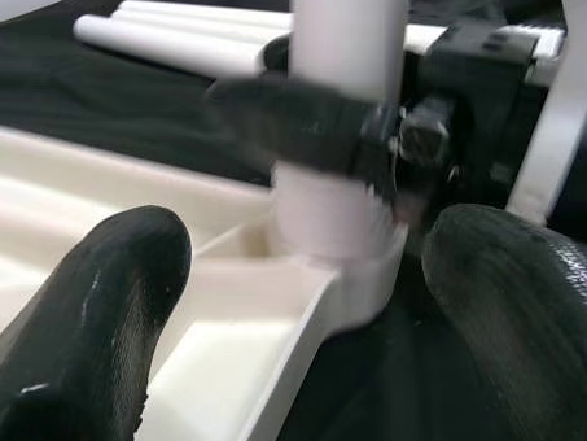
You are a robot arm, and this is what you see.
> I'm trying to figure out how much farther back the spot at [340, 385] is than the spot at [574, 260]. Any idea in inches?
3.6 in
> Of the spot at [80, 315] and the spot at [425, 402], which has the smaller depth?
The spot at [80, 315]
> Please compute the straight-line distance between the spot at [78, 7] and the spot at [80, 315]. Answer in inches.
19.9 in
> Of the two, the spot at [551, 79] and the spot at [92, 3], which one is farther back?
The spot at [92, 3]
